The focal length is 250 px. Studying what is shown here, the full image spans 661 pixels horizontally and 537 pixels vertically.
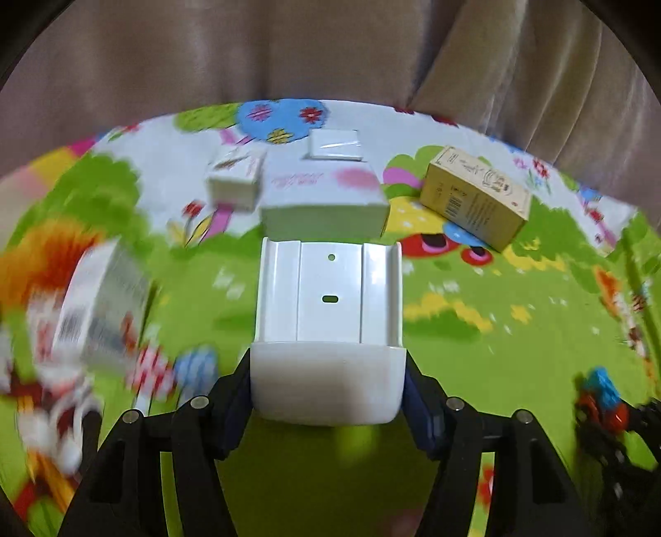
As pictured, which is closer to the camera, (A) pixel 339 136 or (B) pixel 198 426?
(B) pixel 198 426

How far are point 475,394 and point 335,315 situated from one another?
0.300 ft

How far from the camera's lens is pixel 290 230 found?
0.565ft

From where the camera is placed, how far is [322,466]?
0.091 m

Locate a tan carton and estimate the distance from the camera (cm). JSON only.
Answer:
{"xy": [474, 203], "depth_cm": 18.1}

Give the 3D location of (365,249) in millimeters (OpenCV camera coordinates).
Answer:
(19, -17, 119)

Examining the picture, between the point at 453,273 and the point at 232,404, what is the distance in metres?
0.165

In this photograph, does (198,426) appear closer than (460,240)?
Yes

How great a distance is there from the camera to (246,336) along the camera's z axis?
0.429 ft

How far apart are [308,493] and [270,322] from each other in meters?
0.079

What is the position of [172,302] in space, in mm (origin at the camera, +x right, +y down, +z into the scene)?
(-96, 11, 139)

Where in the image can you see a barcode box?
(103, 313)

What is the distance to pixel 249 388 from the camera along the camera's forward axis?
94 mm

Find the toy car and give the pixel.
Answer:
(603, 400)

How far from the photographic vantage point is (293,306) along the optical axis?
0.348ft

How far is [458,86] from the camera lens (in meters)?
0.204

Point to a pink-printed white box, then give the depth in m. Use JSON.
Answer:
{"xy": [326, 198], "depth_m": 0.160}

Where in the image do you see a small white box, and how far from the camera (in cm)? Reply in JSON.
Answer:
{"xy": [235, 181], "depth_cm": 16.7}

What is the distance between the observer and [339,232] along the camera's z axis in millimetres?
178

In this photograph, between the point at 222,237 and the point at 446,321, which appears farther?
the point at 222,237

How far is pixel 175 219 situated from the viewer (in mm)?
181

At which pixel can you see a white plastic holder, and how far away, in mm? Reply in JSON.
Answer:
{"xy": [329, 298], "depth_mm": 110}
